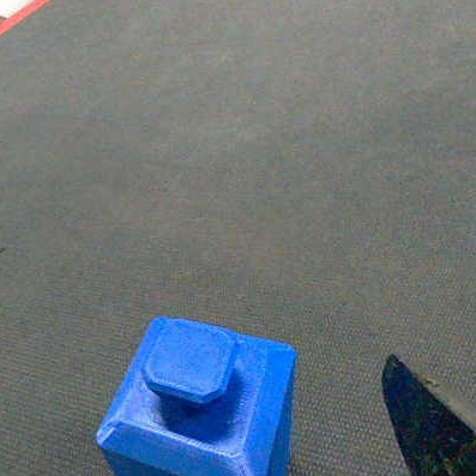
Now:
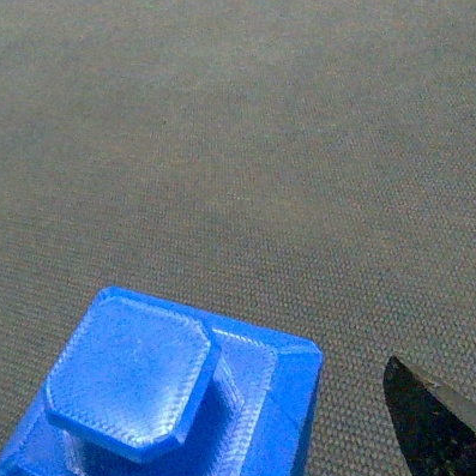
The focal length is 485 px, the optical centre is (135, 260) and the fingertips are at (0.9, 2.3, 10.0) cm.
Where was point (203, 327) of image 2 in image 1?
[229, 335]
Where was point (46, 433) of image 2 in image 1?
[138, 399]
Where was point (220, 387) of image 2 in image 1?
[236, 372]
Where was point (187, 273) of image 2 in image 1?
[193, 310]
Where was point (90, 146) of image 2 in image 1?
[105, 209]
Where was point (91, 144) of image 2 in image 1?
[106, 207]
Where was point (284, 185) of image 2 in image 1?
[264, 240]
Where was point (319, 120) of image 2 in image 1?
[288, 188]
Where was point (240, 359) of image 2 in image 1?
[247, 355]
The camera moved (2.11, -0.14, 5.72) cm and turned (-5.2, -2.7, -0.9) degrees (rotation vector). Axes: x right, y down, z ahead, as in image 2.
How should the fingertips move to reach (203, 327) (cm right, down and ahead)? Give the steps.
Same point in image 1: (229, 335)
Lens distortion: small
Corrected for the turn = (229, 335) rotated by (5.2, 2.7, 0.9) degrees = (251, 293)
Shift in x = 251 - 203 = 48 px
Pixels from centre = 251 - 135 = 116 px
Depth = (focal length × move right - pixels from centre × move ahead) / shift = (485 × 2.11 - 116 × 5.72) / 48 = (1023.35 - 663.52) / 48 = 359.83 / 48 = 7.5 cm
Right of the camera = (x - centre x) × depth / focal length = (203 - 135) × 7.5 / 485 = 1.1 cm
Down from the camera = (y - centre y) × depth / focal length = (327 - 260) × 7.5 / 485 = 1.0 cm
From the fingertips = (right, down, depth) - fingertips = (1.1, 1.0, 7.5) - (0.9, 2.3, 10.0) = (0.2, -1.3, -2.5) cm
If I closed now, would that point be between the fingertips? no
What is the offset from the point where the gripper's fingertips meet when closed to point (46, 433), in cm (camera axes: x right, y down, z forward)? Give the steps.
Same point in image 1: (138, 399)
Lens distortion: small
Corrected for the turn = (138, 399) rotated by (5.2, 2.7, 0.9) degrees = (159, 353)
Shift in x = 159 - 46 = 113 px
Pixels from centre = 159 - 135 = 24 px
Depth = (focal length × move right - pixels from centre × move ahead) / shift = (485 × 2.11 - 24 × 5.72) / 113 = (1023.35 - 137.28) / 113 = 886.07 / 113 = 7.8 cm
Right of the camera = (x - centre x) × depth / focal length = (46 - 135) × 7.8 / 485 = -1.4 cm
Down from the camera = (y - centre y) × depth / focal length = (433 - 260) × 7.8 / 485 = 2.8 cm
From the fingertips = (right, down, depth) - fingertips = (-1.4, 2.8, 7.8) - (0.9, 2.3, 10.0) = (-2.3, 0.5, -2.2) cm
If I closed now, would that point be between the fingertips? maybe
